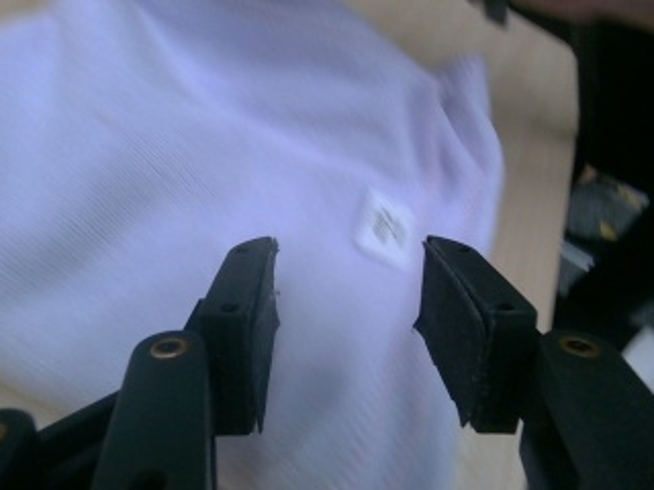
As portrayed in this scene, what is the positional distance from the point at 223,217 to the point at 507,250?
0.464 feet

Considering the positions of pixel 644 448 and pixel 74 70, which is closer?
pixel 644 448

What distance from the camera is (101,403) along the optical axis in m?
0.06

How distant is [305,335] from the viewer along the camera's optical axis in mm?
165

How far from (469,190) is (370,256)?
73 millimetres

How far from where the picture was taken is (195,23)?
220mm

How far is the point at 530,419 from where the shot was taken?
7.3 cm

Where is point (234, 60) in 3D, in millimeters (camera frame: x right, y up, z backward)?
(-47, 94, -222)

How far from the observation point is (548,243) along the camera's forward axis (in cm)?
23.9

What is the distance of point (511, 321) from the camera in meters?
0.07

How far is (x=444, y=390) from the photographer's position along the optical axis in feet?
0.57

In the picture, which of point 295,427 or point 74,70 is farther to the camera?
point 74,70

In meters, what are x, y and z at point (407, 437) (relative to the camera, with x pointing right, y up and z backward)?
(0.029, -0.069, -0.159)

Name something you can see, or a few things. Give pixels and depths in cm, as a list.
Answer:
- label [385, 225]: 20.5 cm

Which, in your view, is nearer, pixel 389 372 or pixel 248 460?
pixel 248 460

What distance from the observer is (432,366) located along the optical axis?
177mm

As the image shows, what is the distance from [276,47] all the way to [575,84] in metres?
0.25

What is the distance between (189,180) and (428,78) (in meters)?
0.16
